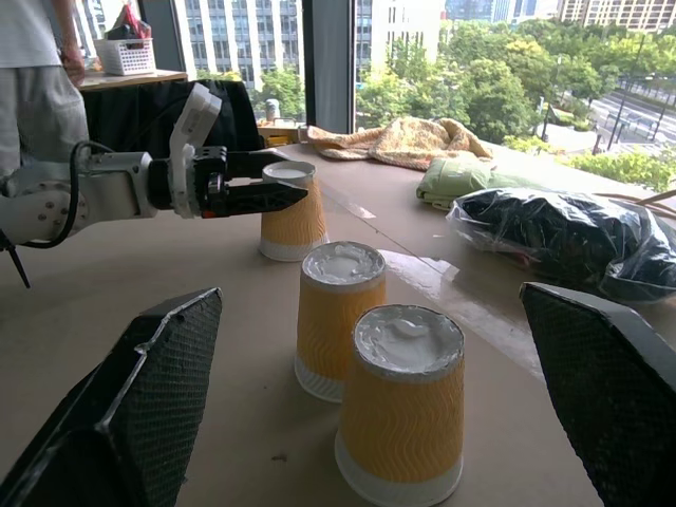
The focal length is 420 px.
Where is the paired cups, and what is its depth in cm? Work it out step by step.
Location: (370, 380)
Edge pixels: (342, 404), (462, 406)
Apparent size = sqrt((462 - 342)^2 + (406 - 404)^2) = 120 px
Real size: about 5.9 cm
Depth = focal length * real size / apparent size = 420 * 5.9 / 120 = 20.6 cm
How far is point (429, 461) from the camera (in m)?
0.199
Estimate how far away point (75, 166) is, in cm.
35.3
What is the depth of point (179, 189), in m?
0.366
